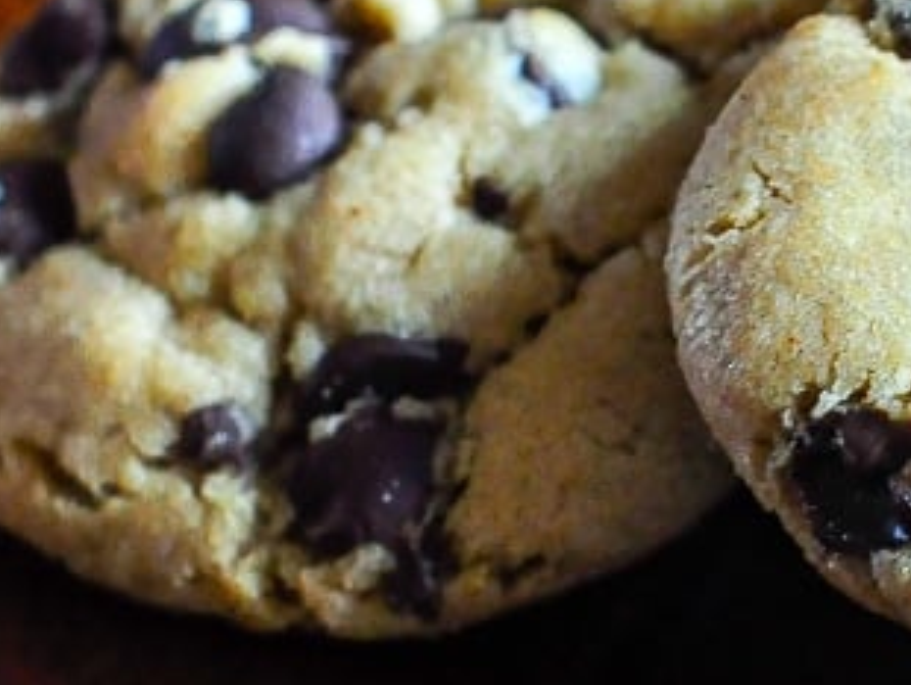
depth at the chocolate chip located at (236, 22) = 25.9 cm
